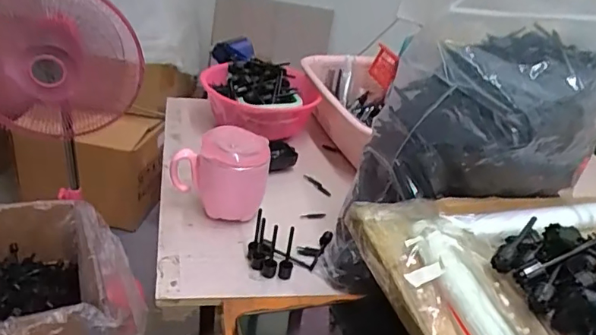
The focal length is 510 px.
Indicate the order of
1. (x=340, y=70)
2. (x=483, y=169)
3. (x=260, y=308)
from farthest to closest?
1. (x=340, y=70)
2. (x=260, y=308)
3. (x=483, y=169)

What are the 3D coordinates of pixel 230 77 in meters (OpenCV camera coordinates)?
(-0.106, -0.140, 0.797)

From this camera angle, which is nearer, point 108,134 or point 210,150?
point 210,150

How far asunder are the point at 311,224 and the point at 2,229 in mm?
715

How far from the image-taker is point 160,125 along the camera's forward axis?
166.4 cm

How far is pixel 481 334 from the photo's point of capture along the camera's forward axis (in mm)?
299

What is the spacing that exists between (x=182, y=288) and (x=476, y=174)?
29.6 centimetres

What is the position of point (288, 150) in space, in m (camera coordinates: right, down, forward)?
(-0.013, -0.025, 0.738)

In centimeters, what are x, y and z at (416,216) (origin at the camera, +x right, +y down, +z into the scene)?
(9.2, 3.9, 40.4)

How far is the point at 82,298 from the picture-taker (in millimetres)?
851

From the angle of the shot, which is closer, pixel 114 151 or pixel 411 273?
pixel 411 273

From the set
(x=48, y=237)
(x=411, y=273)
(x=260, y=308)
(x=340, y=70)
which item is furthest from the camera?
(x=48, y=237)

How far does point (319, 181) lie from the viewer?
2.344ft

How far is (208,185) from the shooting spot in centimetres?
57.7

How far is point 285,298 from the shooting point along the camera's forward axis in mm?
505

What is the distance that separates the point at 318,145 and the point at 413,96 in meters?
0.32

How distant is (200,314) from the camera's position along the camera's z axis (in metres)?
1.34

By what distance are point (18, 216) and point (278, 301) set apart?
0.73 metres

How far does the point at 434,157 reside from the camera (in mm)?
455

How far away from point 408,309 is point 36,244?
36.84 inches

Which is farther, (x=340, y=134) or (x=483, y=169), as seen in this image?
(x=340, y=134)

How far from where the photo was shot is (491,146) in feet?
1.42
